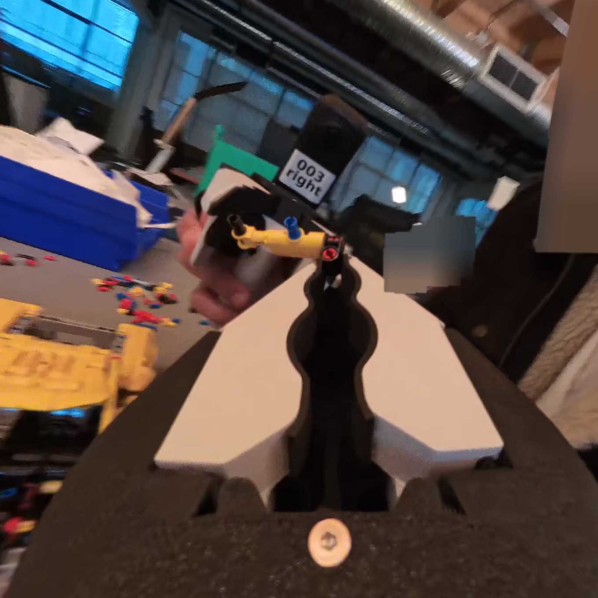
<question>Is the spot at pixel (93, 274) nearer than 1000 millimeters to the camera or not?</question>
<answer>Yes</answer>
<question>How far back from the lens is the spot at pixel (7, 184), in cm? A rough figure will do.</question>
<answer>48 centimeters</answer>
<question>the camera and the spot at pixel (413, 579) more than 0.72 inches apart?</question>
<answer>Yes</answer>
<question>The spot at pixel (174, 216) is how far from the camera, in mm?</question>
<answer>1085 millimeters</answer>
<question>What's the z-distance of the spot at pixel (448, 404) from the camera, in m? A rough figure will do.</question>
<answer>0.07 meters</answer>
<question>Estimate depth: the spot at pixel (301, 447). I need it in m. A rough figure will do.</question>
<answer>0.07 meters</answer>
